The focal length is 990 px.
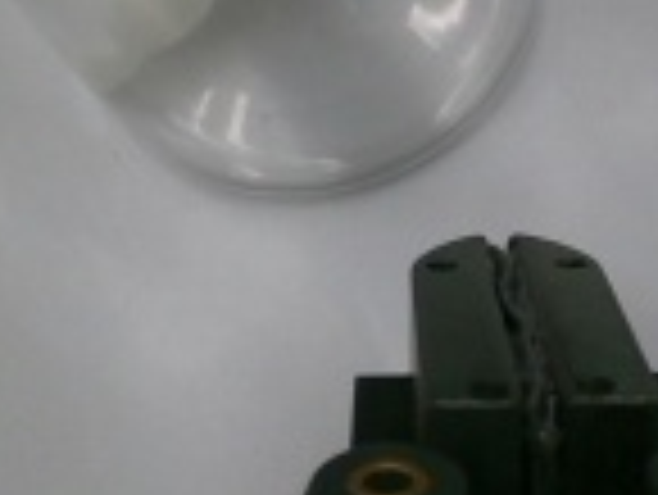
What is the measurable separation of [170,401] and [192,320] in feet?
0.043

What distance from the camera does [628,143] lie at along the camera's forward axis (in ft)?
0.499

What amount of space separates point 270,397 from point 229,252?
0.025m

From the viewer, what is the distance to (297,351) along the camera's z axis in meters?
0.152

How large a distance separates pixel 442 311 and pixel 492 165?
70mm

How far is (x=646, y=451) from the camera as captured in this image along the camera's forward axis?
0.073m

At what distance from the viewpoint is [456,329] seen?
3.41 inches

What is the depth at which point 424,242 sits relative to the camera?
15.4cm

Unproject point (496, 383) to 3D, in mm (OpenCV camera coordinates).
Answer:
(14, 11, 78)

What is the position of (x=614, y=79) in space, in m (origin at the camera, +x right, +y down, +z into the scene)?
(0.047, -0.027, 0.157)

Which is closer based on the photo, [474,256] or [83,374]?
[474,256]

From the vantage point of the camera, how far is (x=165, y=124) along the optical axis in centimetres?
17.1

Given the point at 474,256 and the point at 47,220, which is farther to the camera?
the point at 47,220

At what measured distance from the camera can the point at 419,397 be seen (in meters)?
0.078

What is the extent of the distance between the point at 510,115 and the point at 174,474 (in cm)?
7.6

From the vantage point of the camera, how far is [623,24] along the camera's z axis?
0.525 ft

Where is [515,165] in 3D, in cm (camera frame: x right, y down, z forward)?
(3.0, -1.3, 15.5)

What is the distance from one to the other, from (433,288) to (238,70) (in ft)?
0.293

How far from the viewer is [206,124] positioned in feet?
0.557

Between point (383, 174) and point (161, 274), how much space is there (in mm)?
39
